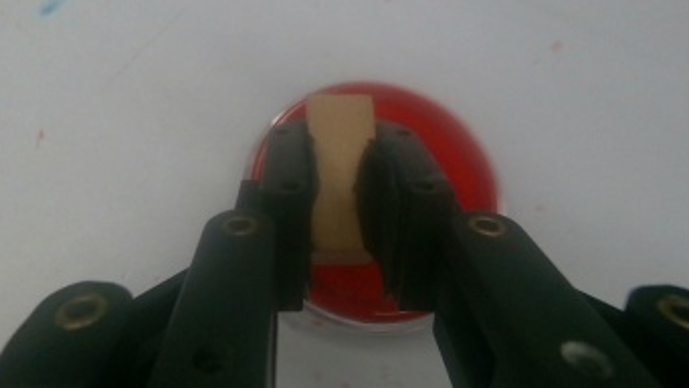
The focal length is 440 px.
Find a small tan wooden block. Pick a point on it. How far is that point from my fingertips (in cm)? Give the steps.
Where the fingertips would meet: pixel (337, 170), depth ≈ 11.2 cm
Small tan wooden block: pixel (340, 114), depth ≈ 9.9 cm
Ahead = object depth - fingertip depth = 9.9 - 11.2 = -1.3 cm
Right of the fingertips ≈ 0.0 cm
Down from the fingertips ≈ -1.4 cm
Distance = √(ahead² + right² + down²) = √((-1.3)² + 0.0² + (-1.4)²) = 1.9 cm
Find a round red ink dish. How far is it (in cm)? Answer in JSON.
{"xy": [348, 302], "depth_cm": 11.8}
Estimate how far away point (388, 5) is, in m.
0.184
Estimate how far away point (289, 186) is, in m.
0.079
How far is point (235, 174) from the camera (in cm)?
15.0
